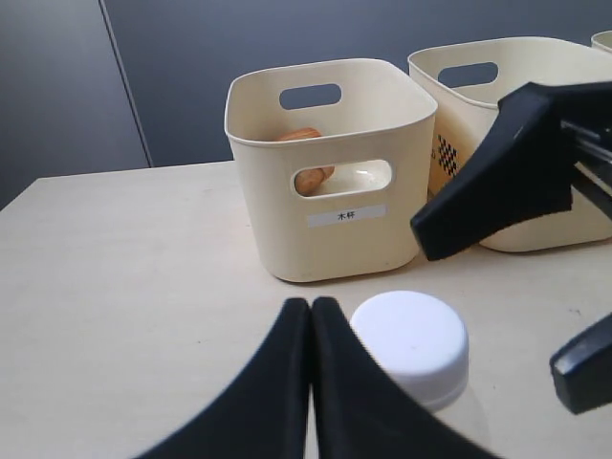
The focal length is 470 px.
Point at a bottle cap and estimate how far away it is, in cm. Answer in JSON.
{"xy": [412, 345], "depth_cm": 18.3}
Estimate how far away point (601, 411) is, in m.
0.296
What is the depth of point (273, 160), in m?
0.368
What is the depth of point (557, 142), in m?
0.193
